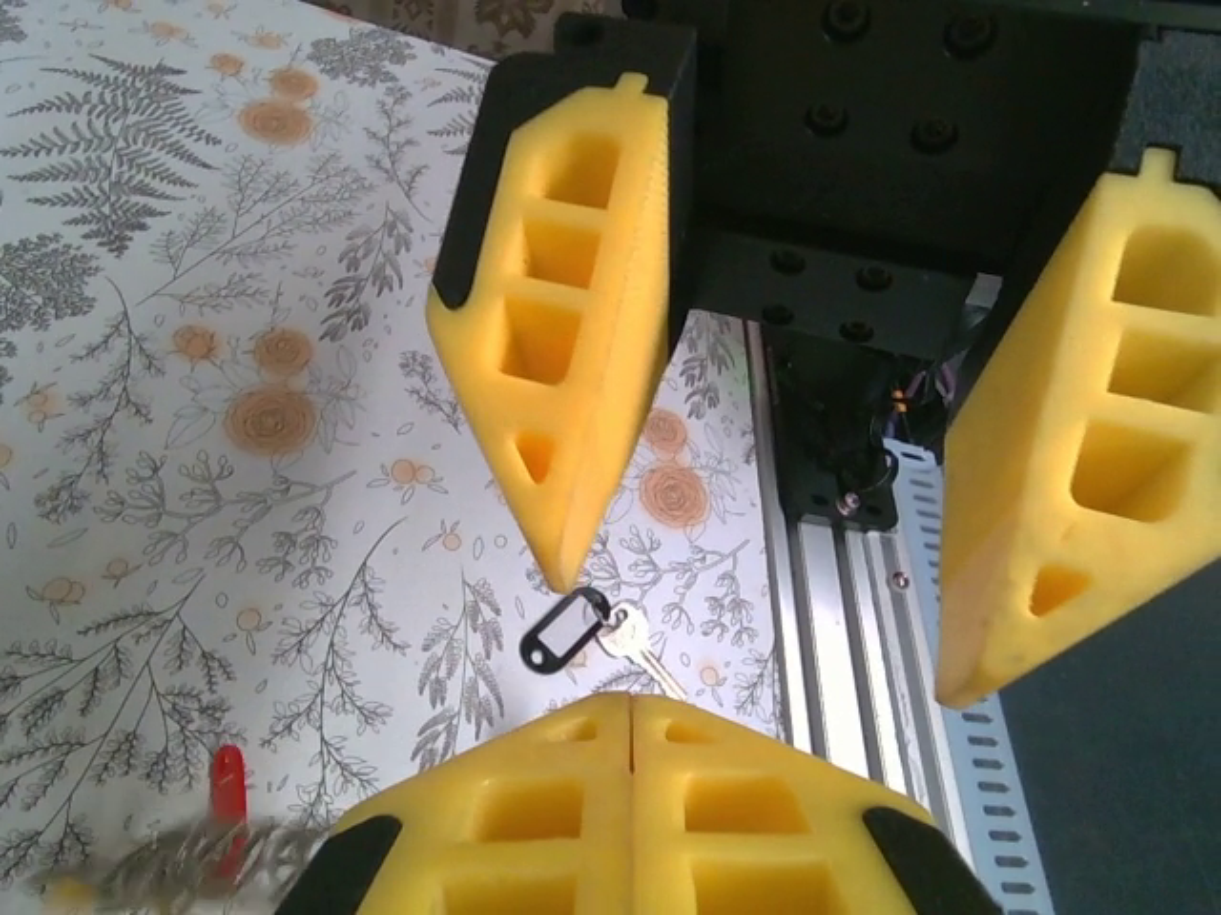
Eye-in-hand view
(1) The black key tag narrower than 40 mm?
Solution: Yes
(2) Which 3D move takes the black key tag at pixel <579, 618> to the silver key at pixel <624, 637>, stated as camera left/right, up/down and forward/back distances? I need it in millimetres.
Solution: 21 mm to the right, 10 mm down, 4 mm forward
